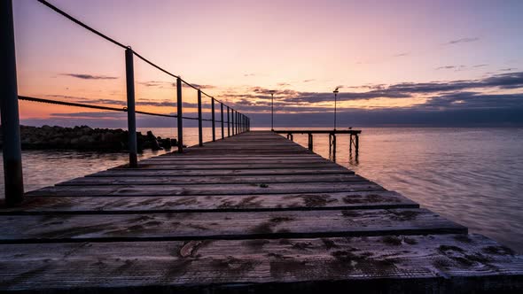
Input: Which sits closer to the camera, the metal post at pixel (131, 108) or pixel (7, 18), in this frame?
Output: Pixel (7, 18)
Input: distance camera the weathered wooden plank at pixel (205, 189)
Report lengths in m.
Output: About 1.87 meters
Input: Estimate the distance between the camera and pixel (1, 54). Report lengths in m.
Output: About 1.49 meters
Input: How far from the camera would you say pixel (16, 194) is (m)?
Output: About 1.57 meters
Input: What distance separates pixel (1, 54) from the weathered wooden plank at pixel (205, 189) (m)?
Output: About 1.16 meters
Input: Can you tell how far pixel (10, 133) is from the camera (m)?
Output: About 1.54 meters
